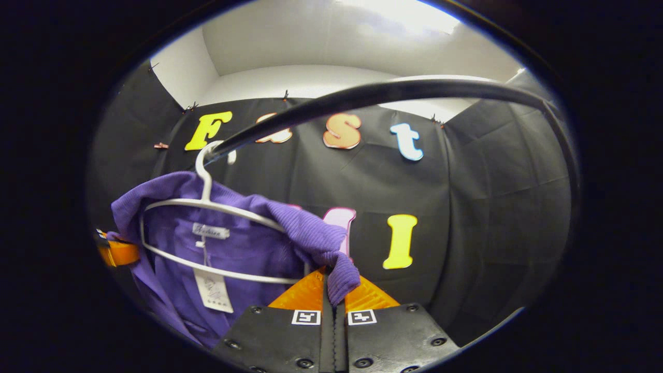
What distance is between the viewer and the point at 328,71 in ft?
4.739

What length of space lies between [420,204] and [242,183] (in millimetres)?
878

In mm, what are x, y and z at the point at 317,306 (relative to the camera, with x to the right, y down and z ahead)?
(-9, 77, 75)

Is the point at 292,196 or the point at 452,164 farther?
the point at 452,164

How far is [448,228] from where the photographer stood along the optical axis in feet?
2.422

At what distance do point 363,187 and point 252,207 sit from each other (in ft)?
2.016

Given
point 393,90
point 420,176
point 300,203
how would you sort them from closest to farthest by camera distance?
point 393,90, point 300,203, point 420,176

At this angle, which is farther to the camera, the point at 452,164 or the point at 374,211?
the point at 452,164

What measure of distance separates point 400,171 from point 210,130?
1.116 m

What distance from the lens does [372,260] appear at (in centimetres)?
66.0

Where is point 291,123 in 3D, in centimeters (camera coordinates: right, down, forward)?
(-3.1, -5.7, 11.2)

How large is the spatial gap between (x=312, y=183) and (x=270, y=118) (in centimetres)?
61.6

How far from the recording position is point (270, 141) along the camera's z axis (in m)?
0.769

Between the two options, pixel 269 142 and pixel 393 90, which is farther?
pixel 269 142

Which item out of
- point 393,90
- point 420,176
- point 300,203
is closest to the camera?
point 393,90

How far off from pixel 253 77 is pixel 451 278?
8.494 feet

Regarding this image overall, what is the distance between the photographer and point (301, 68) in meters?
1.415

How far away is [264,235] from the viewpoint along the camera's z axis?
0.177 m

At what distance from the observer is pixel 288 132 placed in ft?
2.602

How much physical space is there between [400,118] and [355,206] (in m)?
0.729

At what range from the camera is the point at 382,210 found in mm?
726

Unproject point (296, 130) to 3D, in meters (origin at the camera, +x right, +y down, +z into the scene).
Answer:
(-0.192, -0.357, 0.803)

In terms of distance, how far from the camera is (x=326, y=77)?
1398 millimetres
